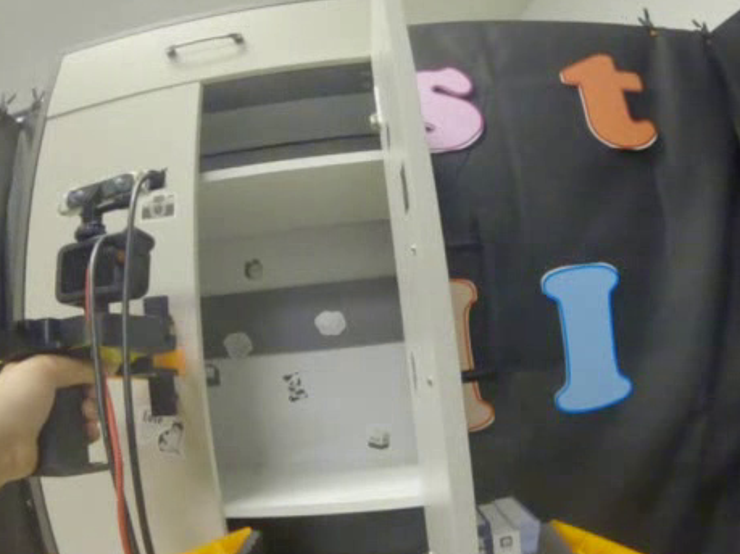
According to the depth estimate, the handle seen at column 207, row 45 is 66 cm from the camera.
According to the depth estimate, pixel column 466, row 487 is 28 cm from the camera.
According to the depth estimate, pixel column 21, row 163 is 113 cm from the camera.
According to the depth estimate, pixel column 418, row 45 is 106 cm from the camera.
